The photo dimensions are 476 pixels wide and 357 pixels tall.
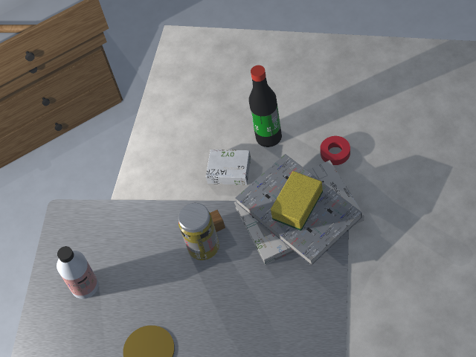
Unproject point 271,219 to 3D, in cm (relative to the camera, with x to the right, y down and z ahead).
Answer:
(7.0, 8.6, 181.7)

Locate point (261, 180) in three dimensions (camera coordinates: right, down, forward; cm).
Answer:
(5.0, 0.4, 187.4)

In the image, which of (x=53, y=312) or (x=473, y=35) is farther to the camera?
(x=473, y=35)

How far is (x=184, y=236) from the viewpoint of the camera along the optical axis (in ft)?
5.790

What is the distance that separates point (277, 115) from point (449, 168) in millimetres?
390

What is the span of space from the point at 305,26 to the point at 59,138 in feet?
3.418

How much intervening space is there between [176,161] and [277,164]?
0.245 m

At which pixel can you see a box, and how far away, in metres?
[228,166], 1.924 metres

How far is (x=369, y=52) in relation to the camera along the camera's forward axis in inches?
82.35

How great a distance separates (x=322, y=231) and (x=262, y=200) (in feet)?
0.485

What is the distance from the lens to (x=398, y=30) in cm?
333.6

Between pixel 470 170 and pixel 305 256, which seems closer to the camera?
pixel 305 256

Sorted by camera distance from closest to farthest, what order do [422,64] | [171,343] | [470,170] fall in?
1. [171,343]
2. [470,170]
3. [422,64]

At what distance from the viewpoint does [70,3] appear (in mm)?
2774

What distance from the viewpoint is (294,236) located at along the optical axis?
70.37 inches

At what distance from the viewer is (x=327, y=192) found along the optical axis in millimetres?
1836

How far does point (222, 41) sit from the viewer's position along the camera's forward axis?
217.2cm

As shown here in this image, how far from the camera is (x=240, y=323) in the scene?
1745 millimetres
